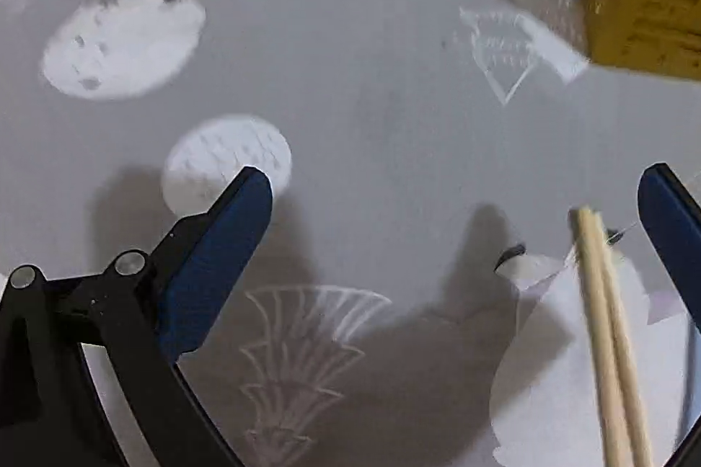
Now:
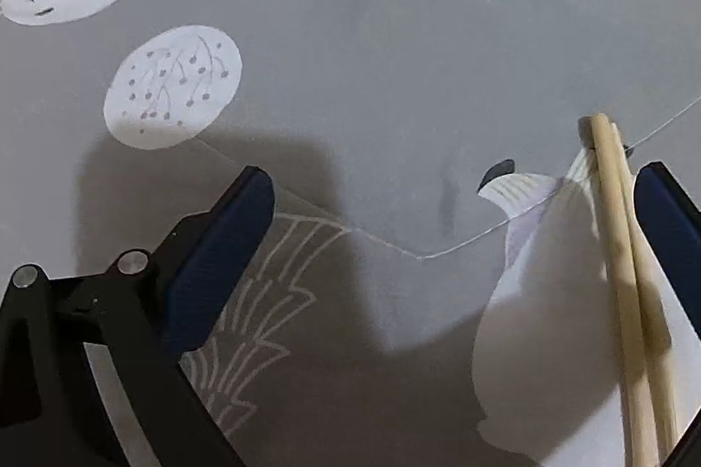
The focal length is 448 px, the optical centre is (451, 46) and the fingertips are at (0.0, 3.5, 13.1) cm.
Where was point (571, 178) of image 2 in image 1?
[569, 259]
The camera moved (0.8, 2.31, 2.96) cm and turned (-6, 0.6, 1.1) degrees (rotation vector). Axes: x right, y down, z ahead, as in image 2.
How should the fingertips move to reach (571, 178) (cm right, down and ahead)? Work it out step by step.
In image 1: (569, 259)
Lens distortion: too large to triangulate
Depth by eye ~ 13.6 cm
Right of the camera ~ 3.8 cm
Down from the camera ~ 4.3 cm
From the fingertips = (right, down, depth) - fingertips = (3.8, 4.3, 13.6) - (0.0, 3.5, 13.1) = (3.8, 0.8, 0.5) cm
Between the fingers? maybe
